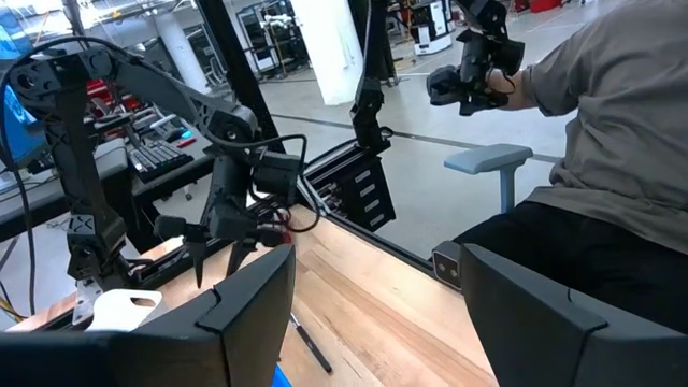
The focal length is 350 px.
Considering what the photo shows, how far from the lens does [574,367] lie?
60 millimetres

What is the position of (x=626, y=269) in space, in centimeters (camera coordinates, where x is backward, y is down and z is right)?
(-55.4, 11.7, 44.9)

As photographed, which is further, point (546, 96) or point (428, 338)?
point (546, 96)

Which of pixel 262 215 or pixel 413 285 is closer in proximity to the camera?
pixel 413 285

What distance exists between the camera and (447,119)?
10.290 feet

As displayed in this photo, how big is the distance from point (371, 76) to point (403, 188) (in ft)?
5.306

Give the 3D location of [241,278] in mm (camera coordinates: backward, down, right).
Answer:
(-79, 19, -24)

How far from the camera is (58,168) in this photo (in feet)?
1.655

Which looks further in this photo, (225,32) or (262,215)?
(262,215)

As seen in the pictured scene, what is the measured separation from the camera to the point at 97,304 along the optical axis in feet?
1.657

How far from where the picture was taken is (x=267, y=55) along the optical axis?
533.3cm

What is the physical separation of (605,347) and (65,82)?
0.587m

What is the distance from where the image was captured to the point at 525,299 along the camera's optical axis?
0.241 feet

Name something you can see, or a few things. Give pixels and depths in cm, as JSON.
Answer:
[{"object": "person", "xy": [602, 161], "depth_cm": 61.2}]

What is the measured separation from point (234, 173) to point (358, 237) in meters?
0.222

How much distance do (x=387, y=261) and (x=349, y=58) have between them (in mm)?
4118

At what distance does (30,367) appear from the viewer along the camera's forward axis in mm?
35

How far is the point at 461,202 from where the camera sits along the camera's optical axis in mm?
1992
